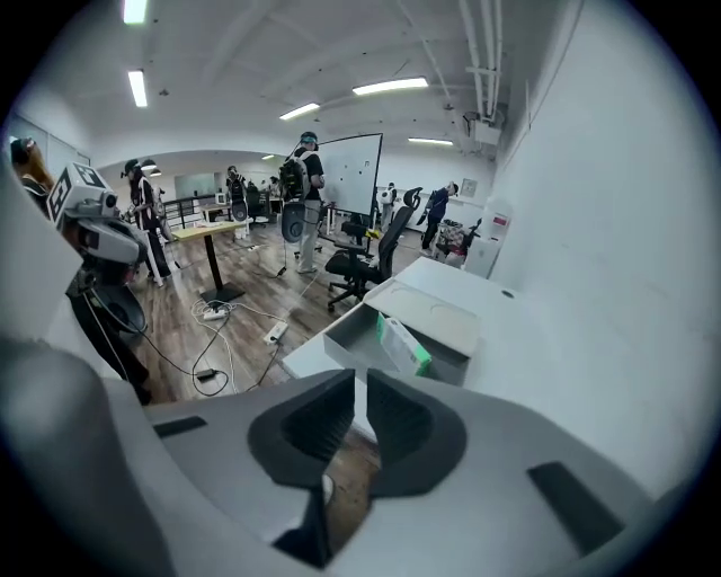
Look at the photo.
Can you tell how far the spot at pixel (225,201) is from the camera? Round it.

2.9 m.

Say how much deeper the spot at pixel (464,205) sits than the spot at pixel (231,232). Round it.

0.9 m.

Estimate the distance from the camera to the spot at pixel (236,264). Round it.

2.2 m.

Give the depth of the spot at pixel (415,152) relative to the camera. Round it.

4.4 m.

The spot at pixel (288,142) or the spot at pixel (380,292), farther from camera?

The spot at pixel (288,142).

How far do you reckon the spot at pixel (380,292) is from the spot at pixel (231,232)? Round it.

4.7 m.

